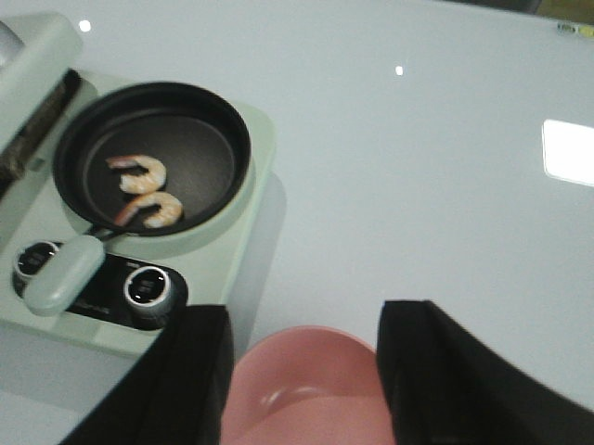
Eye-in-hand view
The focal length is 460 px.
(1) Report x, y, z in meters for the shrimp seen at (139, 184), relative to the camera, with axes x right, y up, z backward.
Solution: (-0.133, 0.023, -0.393)
